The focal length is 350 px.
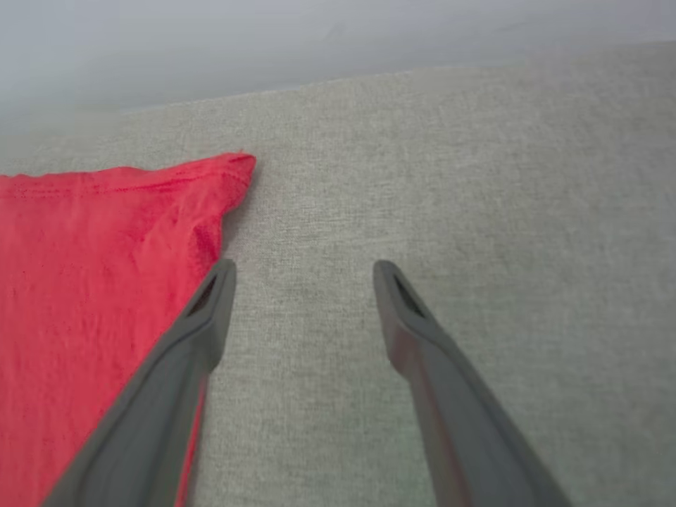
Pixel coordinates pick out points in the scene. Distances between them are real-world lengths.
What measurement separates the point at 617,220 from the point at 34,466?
0.295 meters

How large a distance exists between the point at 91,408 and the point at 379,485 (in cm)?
13.5

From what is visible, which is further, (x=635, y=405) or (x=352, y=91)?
(x=352, y=91)

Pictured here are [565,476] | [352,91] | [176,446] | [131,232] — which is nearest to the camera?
[176,446]

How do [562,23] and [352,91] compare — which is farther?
[562,23]

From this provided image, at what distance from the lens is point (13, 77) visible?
0.339 metres

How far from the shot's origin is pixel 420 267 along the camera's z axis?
0.161 metres

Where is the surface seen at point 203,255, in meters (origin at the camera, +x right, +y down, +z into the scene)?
(-0.067, 0.001, 0.167)

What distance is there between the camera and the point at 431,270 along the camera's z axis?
160 millimetres

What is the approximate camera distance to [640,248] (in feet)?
0.517

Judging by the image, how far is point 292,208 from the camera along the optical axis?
0.177m

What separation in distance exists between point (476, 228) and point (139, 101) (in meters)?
0.414

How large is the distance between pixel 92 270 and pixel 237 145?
0.109m

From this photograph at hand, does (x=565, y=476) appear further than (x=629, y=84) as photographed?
No

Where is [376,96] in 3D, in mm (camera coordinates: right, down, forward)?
(22, -92, 203)

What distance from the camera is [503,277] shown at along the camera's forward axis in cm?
15.7

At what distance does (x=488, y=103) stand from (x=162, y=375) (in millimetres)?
203

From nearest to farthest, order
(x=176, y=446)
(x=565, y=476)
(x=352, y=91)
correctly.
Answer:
1. (x=176, y=446)
2. (x=565, y=476)
3. (x=352, y=91)

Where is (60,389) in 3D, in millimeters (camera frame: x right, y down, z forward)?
(-139, 69, 155)

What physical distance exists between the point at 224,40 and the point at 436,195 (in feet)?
0.925

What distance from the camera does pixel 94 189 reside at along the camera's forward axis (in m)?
0.198

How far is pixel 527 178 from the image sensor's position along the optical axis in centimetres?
17.3

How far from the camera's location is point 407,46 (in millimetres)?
341
